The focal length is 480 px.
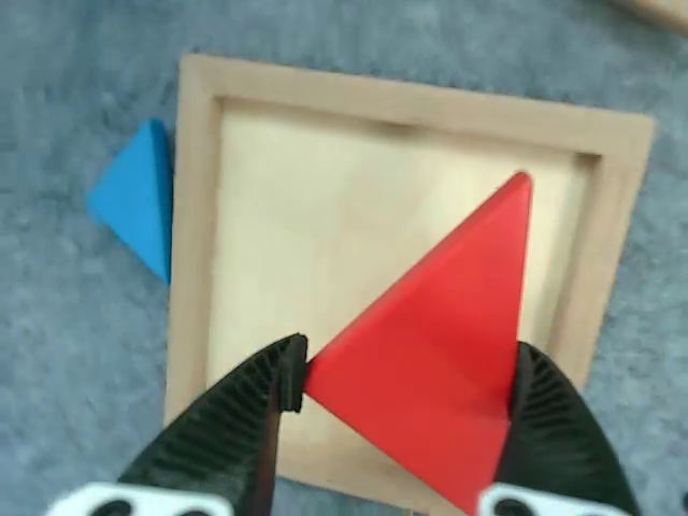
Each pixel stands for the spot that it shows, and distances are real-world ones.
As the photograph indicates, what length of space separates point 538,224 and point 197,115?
102 mm

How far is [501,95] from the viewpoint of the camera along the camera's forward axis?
0.432 ft

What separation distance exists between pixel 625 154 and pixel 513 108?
3.0cm

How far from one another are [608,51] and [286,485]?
166 mm

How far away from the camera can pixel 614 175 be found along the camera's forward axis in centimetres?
12.3

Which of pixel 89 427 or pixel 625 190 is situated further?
pixel 89 427

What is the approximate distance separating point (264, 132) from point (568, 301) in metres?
0.10

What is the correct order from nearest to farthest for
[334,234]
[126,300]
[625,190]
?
[625,190] < [334,234] < [126,300]

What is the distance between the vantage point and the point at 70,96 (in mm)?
154

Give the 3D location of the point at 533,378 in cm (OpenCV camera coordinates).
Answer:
(3.8, 2.6, 10.4)

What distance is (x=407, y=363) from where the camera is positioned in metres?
0.11

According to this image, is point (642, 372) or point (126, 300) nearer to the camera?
point (642, 372)

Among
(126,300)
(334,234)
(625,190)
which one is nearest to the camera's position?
(625,190)

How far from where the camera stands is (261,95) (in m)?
0.14

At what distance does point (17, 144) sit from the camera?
0.16 metres

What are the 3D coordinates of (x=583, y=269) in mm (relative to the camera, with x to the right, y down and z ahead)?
(60, 3, 129)

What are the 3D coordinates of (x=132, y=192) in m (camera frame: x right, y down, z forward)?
(-0.068, -0.020, 0.148)

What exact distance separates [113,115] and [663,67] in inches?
6.19

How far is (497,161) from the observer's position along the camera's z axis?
130 millimetres

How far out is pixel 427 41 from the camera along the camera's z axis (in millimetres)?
132

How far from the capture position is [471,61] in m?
0.13

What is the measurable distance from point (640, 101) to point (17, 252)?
0.20 m
